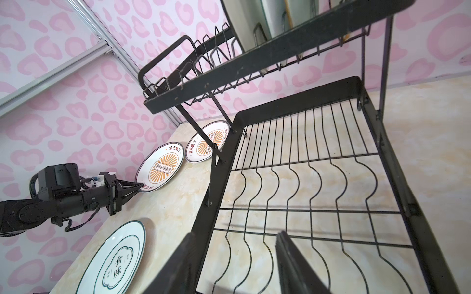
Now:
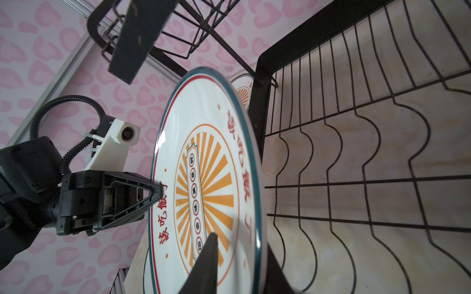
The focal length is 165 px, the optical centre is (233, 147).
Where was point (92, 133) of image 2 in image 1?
moved
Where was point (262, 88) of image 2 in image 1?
[235, 135]
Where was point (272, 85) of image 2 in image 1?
[243, 135]
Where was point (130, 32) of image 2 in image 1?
[173, 94]
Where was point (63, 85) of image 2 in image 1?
[52, 82]
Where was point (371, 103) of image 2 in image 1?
[297, 163]
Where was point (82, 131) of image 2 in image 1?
[53, 127]
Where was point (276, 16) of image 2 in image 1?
[253, 88]
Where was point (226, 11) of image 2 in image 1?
[222, 90]
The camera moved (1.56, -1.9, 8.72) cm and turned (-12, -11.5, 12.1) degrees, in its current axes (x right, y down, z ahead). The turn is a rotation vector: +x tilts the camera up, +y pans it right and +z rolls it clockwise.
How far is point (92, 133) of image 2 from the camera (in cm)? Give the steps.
Same point in image 1: it moved, so can't triangulate
Depth by eye ≈ 23.9 cm
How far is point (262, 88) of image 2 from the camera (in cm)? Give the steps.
Same point in image 1: (235, 135)
Lens distortion: small
Without the rotation = (235, 135) rotated by (12, 11.5, -12.1) degrees = (263, 95)
Shift in y = 95 − 88 = 7 px, too small to triangulate
Depth by eye ≈ 32.4 cm
